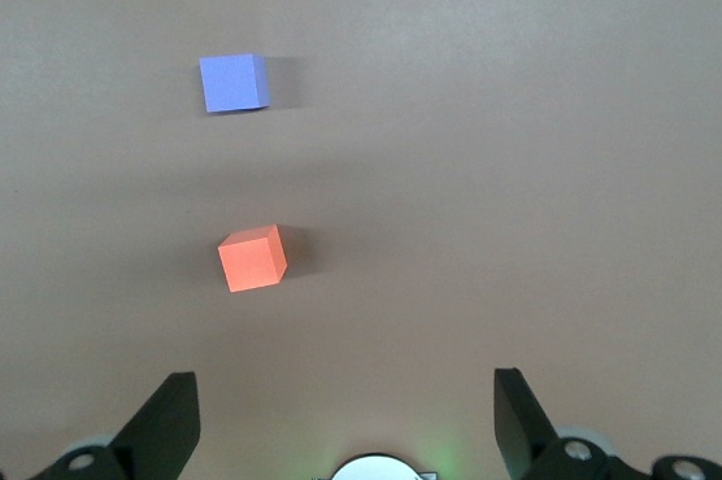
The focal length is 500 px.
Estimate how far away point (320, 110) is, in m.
0.631
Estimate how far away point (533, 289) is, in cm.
68.4
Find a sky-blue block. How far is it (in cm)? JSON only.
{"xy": [234, 77], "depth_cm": 55.8}
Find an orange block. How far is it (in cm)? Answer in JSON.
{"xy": [253, 261], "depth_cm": 60.8}
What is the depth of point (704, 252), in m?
0.672
